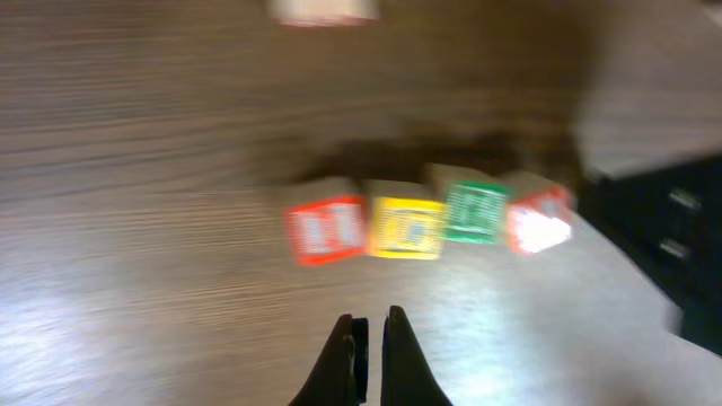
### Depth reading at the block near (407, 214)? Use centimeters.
16.8

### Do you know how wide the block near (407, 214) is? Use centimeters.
3.3

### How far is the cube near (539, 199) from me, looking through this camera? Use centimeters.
18.6

